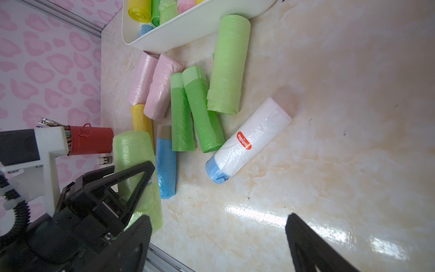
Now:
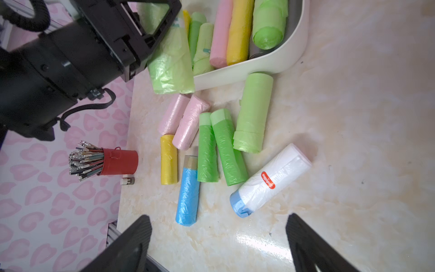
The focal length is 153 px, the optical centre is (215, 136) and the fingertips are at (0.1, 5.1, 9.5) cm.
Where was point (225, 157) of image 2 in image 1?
[199, 121]
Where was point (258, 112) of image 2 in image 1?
[232, 65]
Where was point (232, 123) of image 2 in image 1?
[207, 83]
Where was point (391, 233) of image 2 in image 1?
[370, 183]
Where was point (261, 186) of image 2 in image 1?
[236, 148]
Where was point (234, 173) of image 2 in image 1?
[209, 138]
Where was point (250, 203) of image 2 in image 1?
[225, 167]
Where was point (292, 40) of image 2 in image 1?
out of view
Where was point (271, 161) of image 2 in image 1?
[247, 120]
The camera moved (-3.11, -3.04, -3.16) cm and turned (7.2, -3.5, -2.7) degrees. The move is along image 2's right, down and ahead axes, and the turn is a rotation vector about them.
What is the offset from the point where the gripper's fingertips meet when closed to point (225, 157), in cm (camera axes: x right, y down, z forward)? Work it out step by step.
In image 1: (199, 121)
Lens distortion: small, but non-square pixels can throw off triangulation
Depth ≈ 29.9 cm
Right of the camera ≈ 2.0 cm
Down from the camera ≈ 3.9 cm
Offset = (right, down, depth) − fingertips = (2.0, 3.9, 29.9) − (0.1, 5.1, 9.5) = (1.9, -1.2, 20.4) cm
If I closed now, would that point be between the fingertips? no
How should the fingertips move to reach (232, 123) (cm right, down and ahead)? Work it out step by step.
In image 1: (207, 83)
Lens distortion: small, but non-square pixels can throw off triangulation
Depth ≈ 33.5 cm
Right of the camera ≈ 3.8 cm
Down from the camera ≈ -2.7 cm
Offset = (right, down, depth) − fingertips = (3.8, -2.7, 33.5) − (0.1, 5.1, 9.5) = (3.7, -7.8, 24.0) cm
If I closed now, would that point be between the fingertips? no
